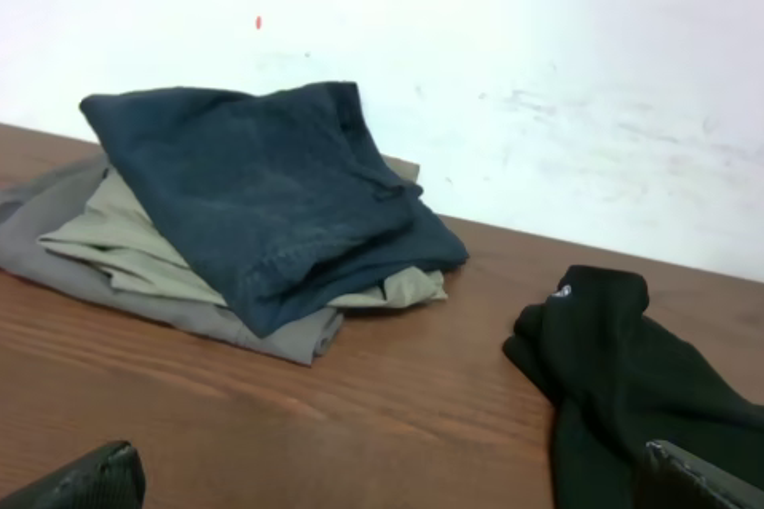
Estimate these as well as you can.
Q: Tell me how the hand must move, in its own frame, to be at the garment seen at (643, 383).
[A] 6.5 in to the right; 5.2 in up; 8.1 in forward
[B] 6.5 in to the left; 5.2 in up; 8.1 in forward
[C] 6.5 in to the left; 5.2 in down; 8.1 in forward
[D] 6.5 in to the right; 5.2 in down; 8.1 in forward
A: [D] 6.5 in to the right; 5.2 in down; 8.1 in forward
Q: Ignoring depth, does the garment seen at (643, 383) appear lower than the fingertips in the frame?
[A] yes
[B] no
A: [B] no
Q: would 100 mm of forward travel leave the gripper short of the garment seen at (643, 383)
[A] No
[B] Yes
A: [B] Yes
